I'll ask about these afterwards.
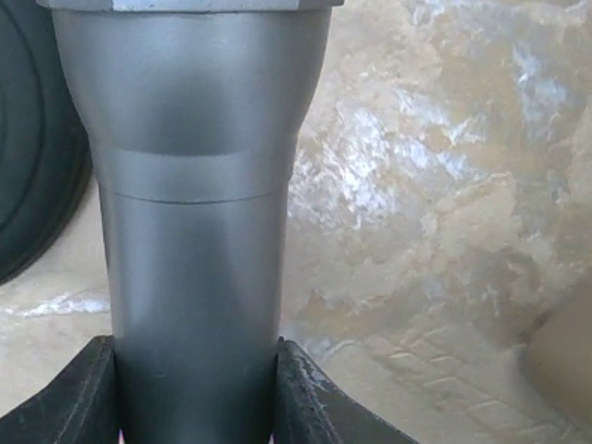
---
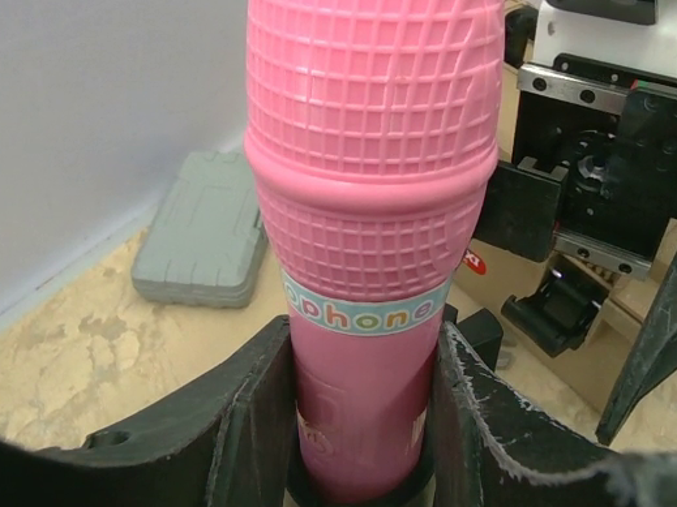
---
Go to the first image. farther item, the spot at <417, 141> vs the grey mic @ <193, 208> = spot at <417, 141>
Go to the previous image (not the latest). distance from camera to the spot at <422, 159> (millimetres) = 199
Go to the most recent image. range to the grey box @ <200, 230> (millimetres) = 607
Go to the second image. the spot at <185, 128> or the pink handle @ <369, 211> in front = pink handle @ <369, 211>
